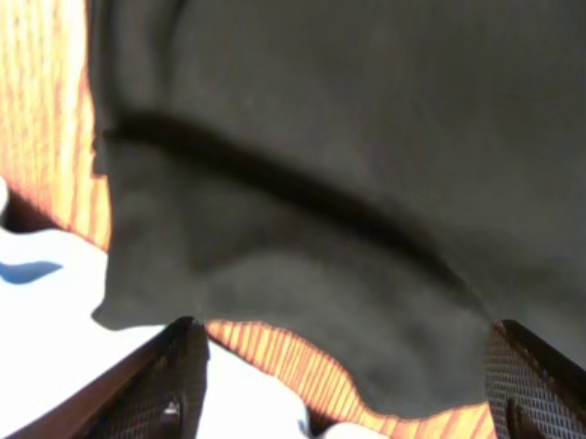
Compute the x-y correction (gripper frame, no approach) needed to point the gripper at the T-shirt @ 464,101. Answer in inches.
right: 1.4 inches, up: 1.0 inches

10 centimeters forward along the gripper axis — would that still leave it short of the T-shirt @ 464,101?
no

